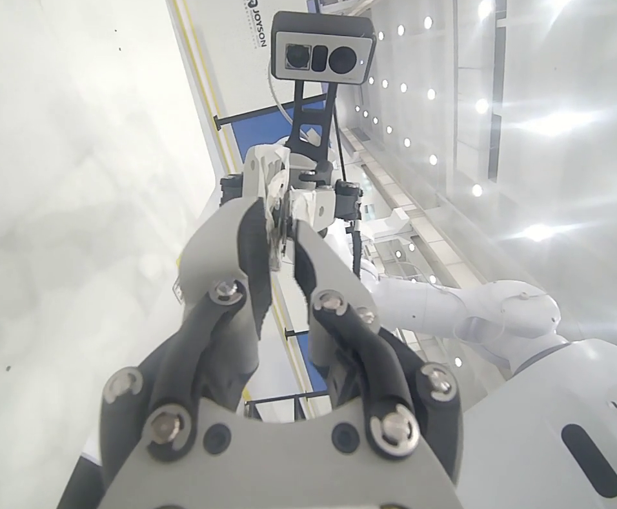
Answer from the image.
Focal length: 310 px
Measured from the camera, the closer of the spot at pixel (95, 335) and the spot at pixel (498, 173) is the spot at pixel (95, 335).
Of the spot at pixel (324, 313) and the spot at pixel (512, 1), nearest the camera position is the spot at pixel (324, 313).
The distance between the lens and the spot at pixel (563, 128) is 370.7 centimetres.
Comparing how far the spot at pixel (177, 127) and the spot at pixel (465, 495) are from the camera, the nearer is the spot at pixel (465, 495).
